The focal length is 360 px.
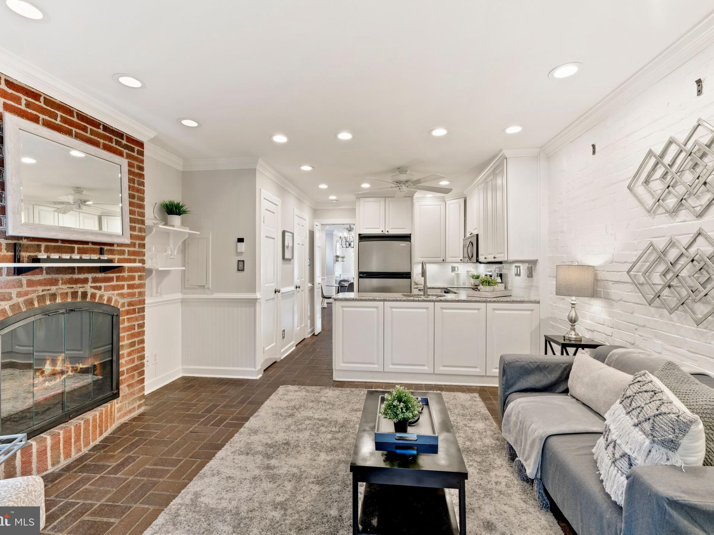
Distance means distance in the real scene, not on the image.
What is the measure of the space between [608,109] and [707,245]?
135cm

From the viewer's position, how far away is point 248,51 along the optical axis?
81.0 inches

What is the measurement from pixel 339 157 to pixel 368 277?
2195 millimetres

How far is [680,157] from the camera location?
6.72 ft

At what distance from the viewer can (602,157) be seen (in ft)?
9.24

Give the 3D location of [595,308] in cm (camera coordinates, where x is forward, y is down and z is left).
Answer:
(294, 33, -195)

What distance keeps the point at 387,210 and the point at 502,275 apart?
198 centimetres

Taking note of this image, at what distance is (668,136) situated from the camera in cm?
215

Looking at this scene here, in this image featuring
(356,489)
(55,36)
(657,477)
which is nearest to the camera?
(657,477)

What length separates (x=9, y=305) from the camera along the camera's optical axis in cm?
209

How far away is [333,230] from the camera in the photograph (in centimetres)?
1191

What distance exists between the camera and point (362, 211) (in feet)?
18.7

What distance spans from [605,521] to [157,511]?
2068mm

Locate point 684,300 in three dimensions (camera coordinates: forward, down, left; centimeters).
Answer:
(199, 18, -181)

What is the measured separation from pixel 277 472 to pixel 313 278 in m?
4.93

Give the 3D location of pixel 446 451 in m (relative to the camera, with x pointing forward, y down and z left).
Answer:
(1.66, 0.85, -0.41)

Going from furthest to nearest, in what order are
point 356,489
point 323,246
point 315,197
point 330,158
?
point 323,246 > point 315,197 > point 330,158 > point 356,489

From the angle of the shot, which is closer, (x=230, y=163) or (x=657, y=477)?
(x=657, y=477)

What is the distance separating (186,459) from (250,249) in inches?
91.5

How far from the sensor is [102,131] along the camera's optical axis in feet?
9.14

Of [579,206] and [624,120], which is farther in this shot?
[579,206]

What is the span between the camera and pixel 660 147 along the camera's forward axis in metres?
2.22

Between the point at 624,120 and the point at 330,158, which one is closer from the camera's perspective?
the point at 624,120
